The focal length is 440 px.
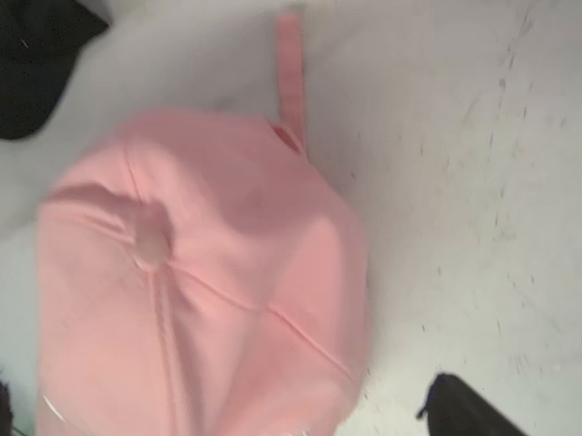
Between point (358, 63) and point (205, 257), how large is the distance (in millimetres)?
182

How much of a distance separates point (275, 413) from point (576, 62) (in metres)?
0.230

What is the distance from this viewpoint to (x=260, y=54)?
32.3cm

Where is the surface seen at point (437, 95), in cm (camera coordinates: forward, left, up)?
(28.3, -8.7, 7.1)

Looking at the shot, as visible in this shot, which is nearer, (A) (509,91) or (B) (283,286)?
(B) (283,286)

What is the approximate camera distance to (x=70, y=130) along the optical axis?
0.400 meters

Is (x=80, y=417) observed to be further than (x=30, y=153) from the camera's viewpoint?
No

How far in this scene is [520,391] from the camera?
11.03 inches

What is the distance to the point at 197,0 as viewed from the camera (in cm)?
34.1

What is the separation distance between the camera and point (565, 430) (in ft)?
0.900

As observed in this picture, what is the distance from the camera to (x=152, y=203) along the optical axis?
184mm

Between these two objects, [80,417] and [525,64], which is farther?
[525,64]

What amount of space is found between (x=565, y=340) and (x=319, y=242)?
5.86 inches

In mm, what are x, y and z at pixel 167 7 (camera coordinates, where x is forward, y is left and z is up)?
(351, 106, 169)

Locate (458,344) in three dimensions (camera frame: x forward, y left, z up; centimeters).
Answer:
(28.9, -9.2, -6.5)

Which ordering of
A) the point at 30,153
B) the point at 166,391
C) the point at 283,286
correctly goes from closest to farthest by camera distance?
the point at 166,391
the point at 283,286
the point at 30,153

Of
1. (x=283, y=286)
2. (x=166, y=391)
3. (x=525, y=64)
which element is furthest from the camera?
(x=525, y=64)

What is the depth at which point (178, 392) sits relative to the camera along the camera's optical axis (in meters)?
0.176

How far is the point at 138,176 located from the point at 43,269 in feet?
0.203

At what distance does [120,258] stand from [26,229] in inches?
12.60

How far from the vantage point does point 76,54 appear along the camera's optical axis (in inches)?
15.04

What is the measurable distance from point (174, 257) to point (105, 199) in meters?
0.041

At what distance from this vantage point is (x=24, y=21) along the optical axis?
32.8 cm
